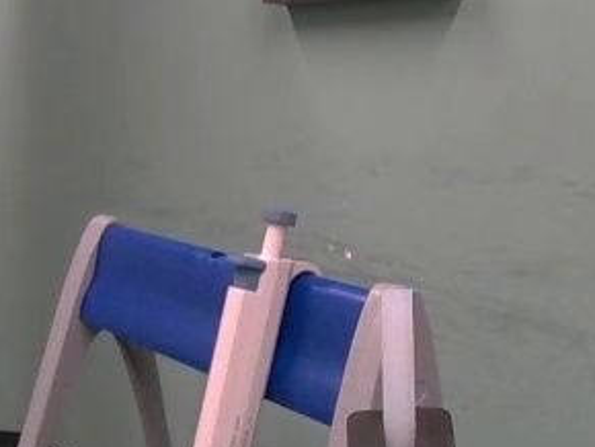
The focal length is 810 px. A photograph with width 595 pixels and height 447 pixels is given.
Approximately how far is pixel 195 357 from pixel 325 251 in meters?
0.461

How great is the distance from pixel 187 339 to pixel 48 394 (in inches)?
5.38

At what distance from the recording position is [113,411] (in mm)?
1289

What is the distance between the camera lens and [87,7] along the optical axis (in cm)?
125.6

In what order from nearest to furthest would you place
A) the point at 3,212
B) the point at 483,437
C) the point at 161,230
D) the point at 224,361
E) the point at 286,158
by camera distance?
the point at 224,361 < the point at 483,437 < the point at 286,158 < the point at 161,230 < the point at 3,212

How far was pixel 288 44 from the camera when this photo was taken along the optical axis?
961 millimetres

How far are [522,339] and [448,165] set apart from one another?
186 mm

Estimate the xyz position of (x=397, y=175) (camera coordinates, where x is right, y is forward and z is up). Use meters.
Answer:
(0.107, 0.863, 0.052)

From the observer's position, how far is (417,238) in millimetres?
853

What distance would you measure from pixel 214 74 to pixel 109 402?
21.92 inches

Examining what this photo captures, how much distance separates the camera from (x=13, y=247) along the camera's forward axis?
1.471m

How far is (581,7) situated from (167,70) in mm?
610

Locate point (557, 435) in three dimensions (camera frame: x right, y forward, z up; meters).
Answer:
(0.243, 0.762, -0.198)

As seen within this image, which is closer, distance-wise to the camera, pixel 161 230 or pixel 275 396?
pixel 275 396

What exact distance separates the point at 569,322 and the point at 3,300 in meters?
1.101

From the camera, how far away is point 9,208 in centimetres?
147.4

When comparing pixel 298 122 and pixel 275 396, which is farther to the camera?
pixel 298 122

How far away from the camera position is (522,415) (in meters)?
0.786

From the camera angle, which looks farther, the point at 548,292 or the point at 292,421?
the point at 292,421

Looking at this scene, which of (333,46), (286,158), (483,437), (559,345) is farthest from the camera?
(286,158)

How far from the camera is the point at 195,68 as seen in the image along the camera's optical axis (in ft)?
3.549

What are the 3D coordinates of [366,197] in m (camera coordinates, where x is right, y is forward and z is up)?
(0.077, 0.896, 0.029)

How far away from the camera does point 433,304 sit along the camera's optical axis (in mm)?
846
